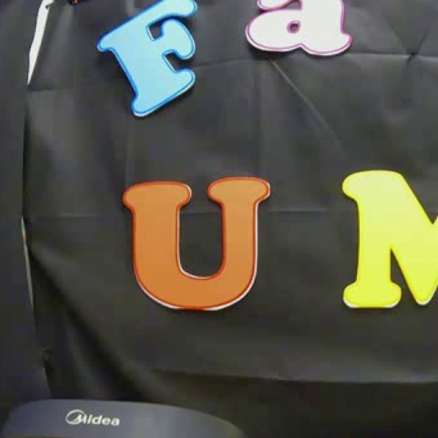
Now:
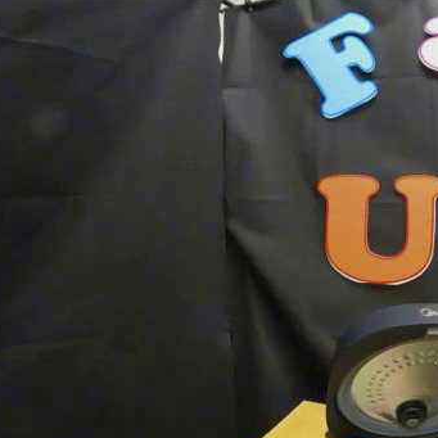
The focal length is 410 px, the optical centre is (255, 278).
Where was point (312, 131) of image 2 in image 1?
[121, 133]
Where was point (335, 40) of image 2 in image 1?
[154, 26]
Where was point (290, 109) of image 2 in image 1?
[101, 110]
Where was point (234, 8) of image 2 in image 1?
[59, 2]
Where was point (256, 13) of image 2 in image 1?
[81, 5]
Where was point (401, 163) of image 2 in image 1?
[219, 164]
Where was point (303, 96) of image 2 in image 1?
[115, 94]
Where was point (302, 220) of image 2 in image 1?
[109, 237]
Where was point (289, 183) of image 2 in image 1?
[95, 195]
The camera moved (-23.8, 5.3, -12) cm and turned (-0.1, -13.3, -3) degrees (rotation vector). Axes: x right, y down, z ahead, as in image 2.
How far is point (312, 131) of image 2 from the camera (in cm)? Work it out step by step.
Match in image 1: (121, 133)
Lens distortion: too large to triangulate
Estimated depth: about 102.4 cm
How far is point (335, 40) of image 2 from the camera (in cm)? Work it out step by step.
Match in image 1: (154, 26)
Lens distortion: too large to triangulate
Estimated depth: about 94.7 cm
